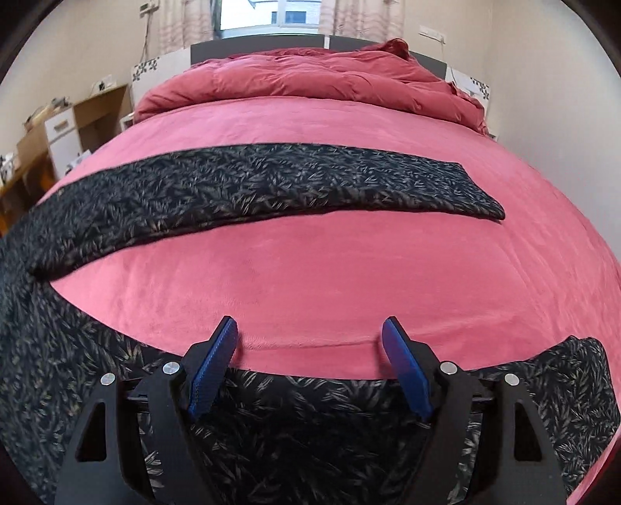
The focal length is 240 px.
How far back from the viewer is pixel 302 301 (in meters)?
0.152

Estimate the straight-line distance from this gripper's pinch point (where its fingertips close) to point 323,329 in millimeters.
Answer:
13

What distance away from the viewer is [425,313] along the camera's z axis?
0.492ft

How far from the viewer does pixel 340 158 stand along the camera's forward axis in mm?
299

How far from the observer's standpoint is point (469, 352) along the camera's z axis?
12.8 cm

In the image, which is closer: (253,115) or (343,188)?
(343,188)

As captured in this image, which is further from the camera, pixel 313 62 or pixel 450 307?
pixel 313 62

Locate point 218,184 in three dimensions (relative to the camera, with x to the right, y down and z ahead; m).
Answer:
(-0.093, -0.077, 0.225)

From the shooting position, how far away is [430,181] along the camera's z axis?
0.906 feet

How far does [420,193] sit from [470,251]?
0.293 ft

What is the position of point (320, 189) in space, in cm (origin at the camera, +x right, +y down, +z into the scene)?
(1.0, -6.8, 22.5)

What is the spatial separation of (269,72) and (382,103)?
489 millimetres

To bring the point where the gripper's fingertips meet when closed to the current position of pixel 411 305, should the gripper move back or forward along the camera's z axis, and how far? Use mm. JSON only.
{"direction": "forward", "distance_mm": 26}

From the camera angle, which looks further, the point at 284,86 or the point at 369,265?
the point at 284,86

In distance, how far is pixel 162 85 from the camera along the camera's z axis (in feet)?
2.309

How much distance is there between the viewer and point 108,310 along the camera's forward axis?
0.129m

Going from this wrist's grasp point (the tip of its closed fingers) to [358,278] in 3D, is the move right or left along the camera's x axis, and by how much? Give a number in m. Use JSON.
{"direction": "right", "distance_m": 0.033}

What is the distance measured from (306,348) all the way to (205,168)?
0.241 meters

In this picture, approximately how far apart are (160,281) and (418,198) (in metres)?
0.259

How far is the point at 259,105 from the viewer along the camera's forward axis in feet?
2.038

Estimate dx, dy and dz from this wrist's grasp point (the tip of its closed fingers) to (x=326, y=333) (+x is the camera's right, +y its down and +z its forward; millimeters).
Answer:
(9, 7, 8)

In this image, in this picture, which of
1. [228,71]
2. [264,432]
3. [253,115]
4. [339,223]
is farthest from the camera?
[228,71]

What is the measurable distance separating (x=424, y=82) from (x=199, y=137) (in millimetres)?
1253

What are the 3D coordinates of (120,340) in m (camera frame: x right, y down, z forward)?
(-0.128, 0.054, 0.118)

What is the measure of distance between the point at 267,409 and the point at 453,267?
7.15 inches

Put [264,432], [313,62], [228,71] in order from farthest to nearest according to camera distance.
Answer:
[313,62]
[228,71]
[264,432]

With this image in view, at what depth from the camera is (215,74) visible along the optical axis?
71.4cm
